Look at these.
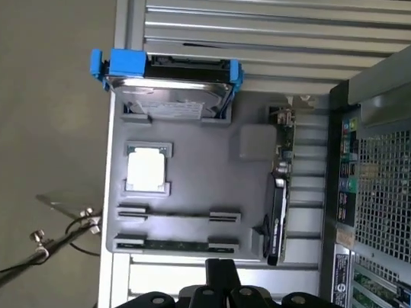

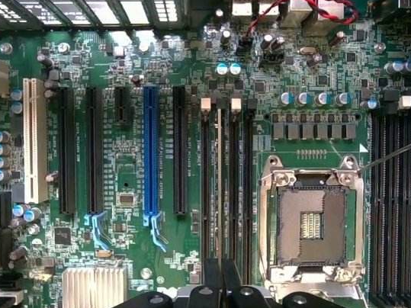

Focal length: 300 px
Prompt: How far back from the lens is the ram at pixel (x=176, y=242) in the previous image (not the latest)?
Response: about 36.4cm

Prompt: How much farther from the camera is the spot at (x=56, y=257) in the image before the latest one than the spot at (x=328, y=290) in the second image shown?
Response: 95.8cm

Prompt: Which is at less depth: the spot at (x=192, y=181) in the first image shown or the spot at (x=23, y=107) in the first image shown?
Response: the spot at (x=192, y=181) in the first image shown

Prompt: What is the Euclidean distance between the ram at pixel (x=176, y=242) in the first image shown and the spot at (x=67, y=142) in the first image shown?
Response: about 100.7cm

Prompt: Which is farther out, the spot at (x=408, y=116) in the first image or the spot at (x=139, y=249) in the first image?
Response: the spot at (x=139, y=249) in the first image

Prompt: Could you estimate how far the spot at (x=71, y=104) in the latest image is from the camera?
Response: about 21.1cm

